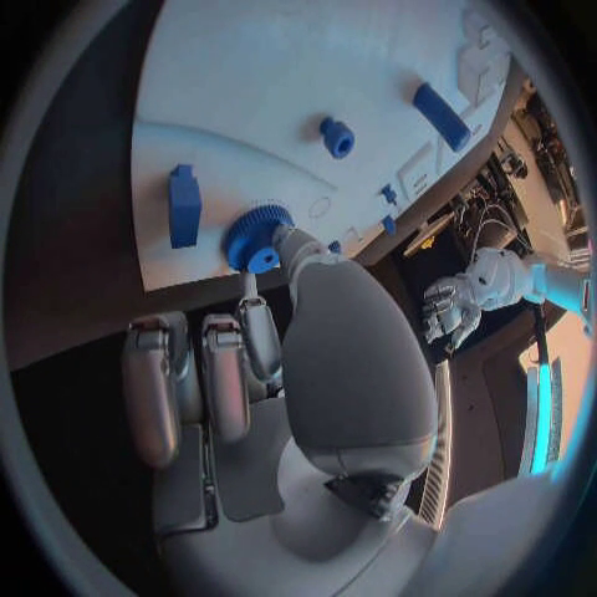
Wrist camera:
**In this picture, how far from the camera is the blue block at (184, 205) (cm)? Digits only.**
5.2

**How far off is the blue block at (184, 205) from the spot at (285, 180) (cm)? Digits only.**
6.9

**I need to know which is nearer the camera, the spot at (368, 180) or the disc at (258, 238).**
disc at (258, 238)

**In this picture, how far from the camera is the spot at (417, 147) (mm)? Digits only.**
120

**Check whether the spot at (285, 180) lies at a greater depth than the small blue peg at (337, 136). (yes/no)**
yes

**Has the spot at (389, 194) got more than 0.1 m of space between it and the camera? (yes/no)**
yes

